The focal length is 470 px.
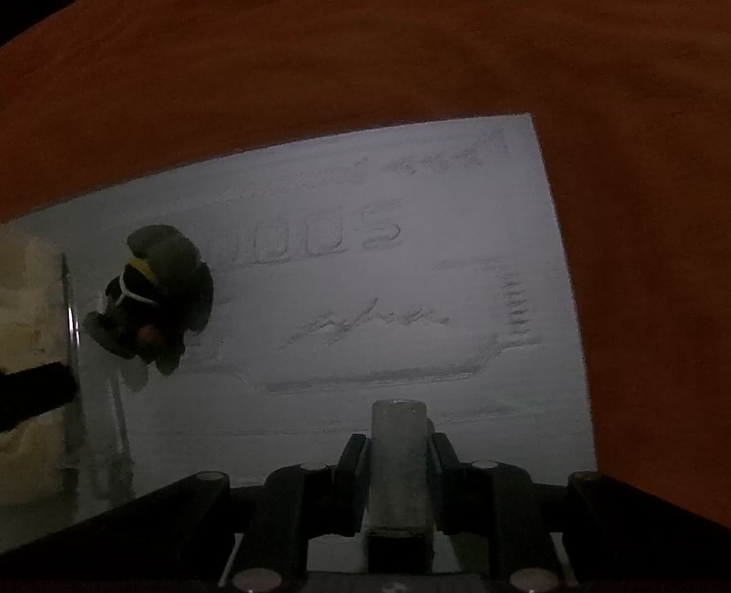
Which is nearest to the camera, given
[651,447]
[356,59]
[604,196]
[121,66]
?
[651,447]

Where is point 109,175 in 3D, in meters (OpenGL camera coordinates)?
(-0.209, 0.101, -0.337)

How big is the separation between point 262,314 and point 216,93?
219mm

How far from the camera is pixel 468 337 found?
0.639 ft

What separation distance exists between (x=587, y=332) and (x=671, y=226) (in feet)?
0.281

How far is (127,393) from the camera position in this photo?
0.713ft

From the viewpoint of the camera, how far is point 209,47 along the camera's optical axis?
0.365 m

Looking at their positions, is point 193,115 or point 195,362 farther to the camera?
point 193,115

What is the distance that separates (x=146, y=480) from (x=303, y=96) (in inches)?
10.32

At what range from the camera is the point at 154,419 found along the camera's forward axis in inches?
8.29

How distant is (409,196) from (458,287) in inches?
2.05

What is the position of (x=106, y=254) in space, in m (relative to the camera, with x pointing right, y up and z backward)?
(-0.152, 0.027, -0.249)

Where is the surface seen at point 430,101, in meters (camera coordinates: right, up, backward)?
(0.040, 0.127, -0.288)

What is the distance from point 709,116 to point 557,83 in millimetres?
111

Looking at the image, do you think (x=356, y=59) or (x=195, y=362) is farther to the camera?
(x=356, y=59)

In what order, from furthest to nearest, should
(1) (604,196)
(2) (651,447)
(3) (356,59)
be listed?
(3) (356,59) > (1) (604,196) > (2) (651,447)

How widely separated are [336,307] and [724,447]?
0.683 feet

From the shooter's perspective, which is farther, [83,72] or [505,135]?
[83,72]

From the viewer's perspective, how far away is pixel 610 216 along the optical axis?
0.771 ft

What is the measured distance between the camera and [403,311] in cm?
20.4

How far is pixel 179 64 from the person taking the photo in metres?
0.367

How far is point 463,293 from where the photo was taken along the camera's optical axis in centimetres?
20.2

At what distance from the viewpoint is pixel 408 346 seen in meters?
0.198
